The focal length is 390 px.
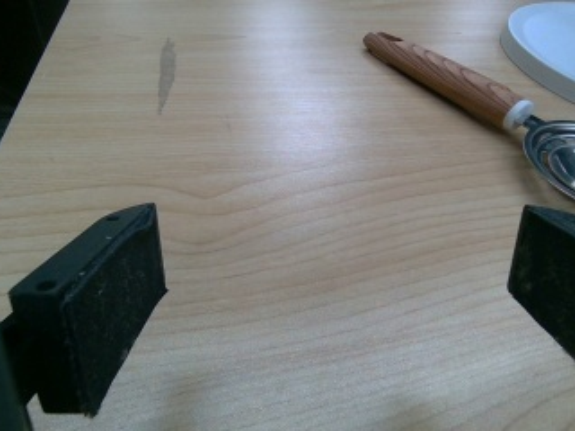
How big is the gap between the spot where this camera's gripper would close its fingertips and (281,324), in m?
0.037

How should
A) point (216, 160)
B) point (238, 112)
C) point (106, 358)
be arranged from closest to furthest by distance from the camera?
point (106, 358)
point (216, 160)
point (238, 112)

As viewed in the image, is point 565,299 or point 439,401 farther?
point 439,401

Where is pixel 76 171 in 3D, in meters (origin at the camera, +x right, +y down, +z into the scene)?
(-0.095, -0.020, 0.176)

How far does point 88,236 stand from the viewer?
0.079 m

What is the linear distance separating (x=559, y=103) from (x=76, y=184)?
0.282m

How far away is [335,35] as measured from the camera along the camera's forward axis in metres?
0.292

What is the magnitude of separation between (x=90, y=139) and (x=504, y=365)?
0.655 ft

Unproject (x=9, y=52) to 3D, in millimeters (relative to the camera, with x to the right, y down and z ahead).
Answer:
(-755, -443, 1072)

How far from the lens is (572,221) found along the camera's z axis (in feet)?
0.266

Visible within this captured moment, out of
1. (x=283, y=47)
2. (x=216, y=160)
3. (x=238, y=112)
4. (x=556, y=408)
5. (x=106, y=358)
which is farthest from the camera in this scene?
(x=283, y=47)

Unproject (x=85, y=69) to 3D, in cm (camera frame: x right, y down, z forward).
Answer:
(-12.2, -8.9, 23.8)

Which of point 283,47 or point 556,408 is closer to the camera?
point 556,408

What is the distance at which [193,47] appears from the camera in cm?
26.4

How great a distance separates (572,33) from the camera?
0.303m

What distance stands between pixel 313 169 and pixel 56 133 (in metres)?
0.128

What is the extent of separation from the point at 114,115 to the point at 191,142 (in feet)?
0.157

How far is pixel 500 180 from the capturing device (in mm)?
189

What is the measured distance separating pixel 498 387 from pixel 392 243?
0.062m

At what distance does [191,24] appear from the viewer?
0.291 m

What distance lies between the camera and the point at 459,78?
22.2 centimetres

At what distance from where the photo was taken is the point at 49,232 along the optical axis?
6.00 inches

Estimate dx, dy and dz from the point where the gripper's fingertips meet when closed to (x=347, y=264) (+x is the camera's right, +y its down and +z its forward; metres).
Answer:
(0.011, 0.011, 0.036)

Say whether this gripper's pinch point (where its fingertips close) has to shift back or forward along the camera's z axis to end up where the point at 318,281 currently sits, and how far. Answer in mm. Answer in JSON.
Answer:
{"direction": "forward", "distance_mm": 31}

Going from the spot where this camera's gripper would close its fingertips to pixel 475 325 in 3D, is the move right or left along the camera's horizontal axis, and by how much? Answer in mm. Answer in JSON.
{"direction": "right", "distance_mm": 53}

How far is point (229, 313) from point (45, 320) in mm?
76

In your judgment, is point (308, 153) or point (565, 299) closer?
point (565, 299)
